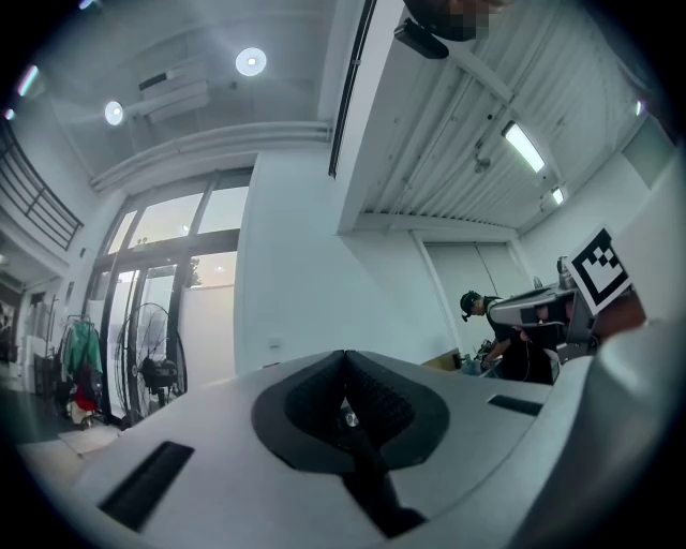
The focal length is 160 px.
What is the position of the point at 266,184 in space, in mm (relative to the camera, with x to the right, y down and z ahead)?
(-1178, -1360, 2177)

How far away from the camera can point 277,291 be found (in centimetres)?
158.1

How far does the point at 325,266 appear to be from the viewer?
5.968 ft

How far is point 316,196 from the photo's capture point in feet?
7.441

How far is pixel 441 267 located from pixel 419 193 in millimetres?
1269

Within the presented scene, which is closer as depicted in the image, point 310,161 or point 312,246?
point 312,246

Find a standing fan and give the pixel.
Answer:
(155,371)

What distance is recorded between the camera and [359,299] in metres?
1.744

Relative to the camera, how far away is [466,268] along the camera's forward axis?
2.676 meters

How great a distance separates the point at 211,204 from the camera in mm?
2261

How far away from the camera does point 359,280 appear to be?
184.5 cm

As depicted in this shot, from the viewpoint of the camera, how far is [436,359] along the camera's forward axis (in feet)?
5.207

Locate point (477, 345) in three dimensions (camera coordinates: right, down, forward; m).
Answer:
(2.148, 1.160, 2.043)

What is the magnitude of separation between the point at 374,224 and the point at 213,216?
8.415ft

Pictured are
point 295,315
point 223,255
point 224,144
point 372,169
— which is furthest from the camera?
point 224,144

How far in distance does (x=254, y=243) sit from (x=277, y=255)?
0.322 m

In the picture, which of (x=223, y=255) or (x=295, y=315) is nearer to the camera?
(x=295, y=315)

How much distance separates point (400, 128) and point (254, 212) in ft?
6.387
